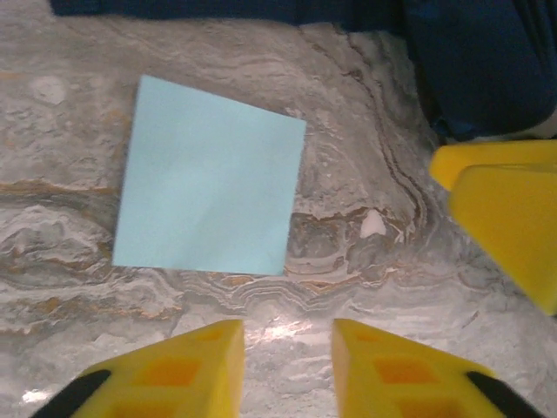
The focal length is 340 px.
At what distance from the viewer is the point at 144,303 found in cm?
15.5

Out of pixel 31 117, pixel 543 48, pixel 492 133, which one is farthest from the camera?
pixel 492 133

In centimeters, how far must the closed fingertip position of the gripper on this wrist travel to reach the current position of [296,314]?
10.7

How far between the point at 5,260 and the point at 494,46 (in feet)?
0.735

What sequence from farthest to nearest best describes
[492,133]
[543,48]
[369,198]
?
[369,198] → [492,133] → [543,48]

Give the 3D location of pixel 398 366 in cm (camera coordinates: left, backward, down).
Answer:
(-2.4, -7.0, 3.3)

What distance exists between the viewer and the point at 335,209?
20.1 cm

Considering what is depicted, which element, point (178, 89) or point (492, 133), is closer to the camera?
point (178, 89)

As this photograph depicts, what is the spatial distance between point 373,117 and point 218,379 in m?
0.180

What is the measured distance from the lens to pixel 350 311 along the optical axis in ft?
0.712

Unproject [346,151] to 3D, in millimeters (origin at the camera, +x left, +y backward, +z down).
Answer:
(-37, -199, -34)

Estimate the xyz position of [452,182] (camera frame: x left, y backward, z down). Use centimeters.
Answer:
(-8.5, -16.9, -1.4)

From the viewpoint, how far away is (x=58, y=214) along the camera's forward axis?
0.134 metres

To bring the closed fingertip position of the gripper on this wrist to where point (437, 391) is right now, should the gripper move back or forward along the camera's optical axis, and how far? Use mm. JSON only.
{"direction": "back", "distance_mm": 36}

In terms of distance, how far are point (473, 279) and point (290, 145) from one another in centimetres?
20.6

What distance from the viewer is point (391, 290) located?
0.763 ft

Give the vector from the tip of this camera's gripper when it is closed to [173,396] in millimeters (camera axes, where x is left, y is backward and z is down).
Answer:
(20, 35, -3)

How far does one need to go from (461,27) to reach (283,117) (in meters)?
0.090

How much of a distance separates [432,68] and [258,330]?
0.163 metres

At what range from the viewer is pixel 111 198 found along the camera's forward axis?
0.143 m

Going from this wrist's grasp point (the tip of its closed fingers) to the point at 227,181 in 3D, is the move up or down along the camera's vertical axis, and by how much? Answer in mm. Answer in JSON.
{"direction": "up", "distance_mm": 48}

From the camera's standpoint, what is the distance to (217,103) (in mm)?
153

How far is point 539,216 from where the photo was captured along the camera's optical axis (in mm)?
81

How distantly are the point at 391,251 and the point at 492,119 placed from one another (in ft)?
0.322

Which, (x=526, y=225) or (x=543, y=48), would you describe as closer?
(x=526, y=225)

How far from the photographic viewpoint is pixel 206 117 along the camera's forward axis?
0.500 feet

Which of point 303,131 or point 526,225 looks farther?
point 303,131
